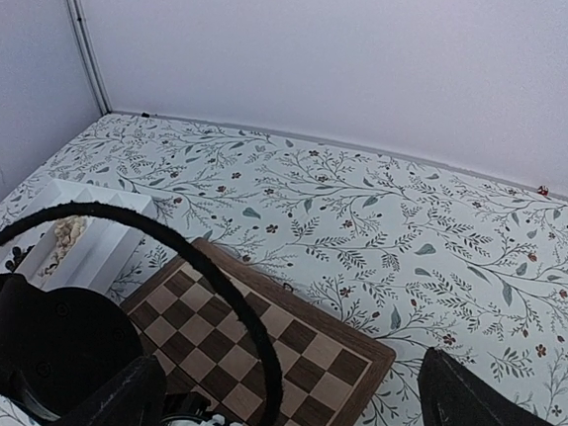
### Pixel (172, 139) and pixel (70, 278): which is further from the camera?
Pixel (172, 139).

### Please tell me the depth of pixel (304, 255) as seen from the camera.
Approx. 44.0 cm.

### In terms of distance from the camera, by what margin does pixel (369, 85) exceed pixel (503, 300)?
Approx. 18.6 cm.

